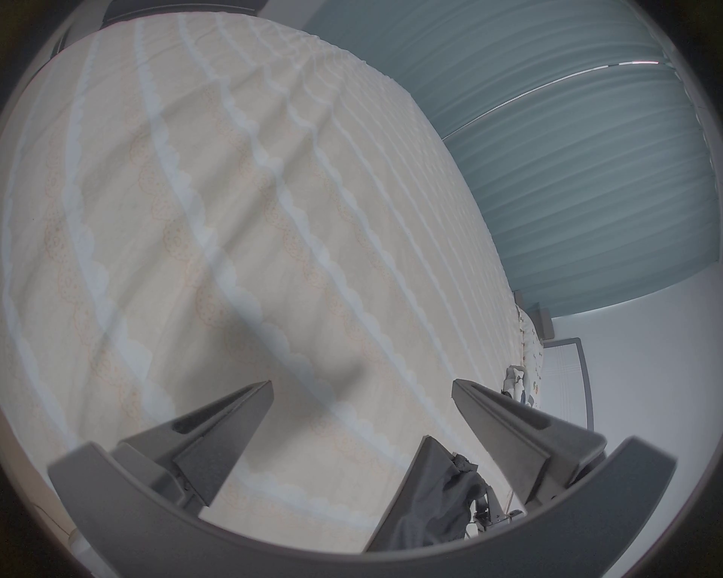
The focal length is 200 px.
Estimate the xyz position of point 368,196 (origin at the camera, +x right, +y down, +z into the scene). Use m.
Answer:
(0.009, -0.117, 0.231)

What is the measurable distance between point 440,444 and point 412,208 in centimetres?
35.9

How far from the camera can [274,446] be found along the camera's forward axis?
100mm

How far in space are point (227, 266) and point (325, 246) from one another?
0.277 ft

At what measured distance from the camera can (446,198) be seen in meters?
0.480

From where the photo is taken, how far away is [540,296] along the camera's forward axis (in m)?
1.300

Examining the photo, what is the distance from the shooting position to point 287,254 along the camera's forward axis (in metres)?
0.142

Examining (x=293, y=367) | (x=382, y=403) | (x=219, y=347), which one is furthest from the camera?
(x=382, y=403)

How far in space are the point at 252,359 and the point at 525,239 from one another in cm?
169.1

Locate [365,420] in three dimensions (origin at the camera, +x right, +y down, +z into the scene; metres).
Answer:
(0.003, 0.117, 0.154)

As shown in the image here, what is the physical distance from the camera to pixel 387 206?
0.255 meters

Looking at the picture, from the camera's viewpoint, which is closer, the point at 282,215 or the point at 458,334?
the point at 282,215

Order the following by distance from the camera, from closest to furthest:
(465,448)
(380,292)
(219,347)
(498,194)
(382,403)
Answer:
(219,347) → (382,403) → (380,292) → (465,448) → (498,194)

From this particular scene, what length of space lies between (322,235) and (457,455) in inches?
14.85

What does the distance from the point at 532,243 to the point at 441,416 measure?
154.0 cm

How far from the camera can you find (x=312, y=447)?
11.7cm

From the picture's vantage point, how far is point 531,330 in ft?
3.257

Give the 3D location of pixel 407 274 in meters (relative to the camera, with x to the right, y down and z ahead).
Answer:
(0.060, -0.020, 0.249)

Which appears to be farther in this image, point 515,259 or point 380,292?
point 515,259

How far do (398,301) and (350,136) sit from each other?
9.65 inches

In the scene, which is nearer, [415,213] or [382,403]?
[382,403]

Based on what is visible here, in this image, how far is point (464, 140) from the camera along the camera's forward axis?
0.999 metres

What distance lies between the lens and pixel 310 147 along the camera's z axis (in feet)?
0.586
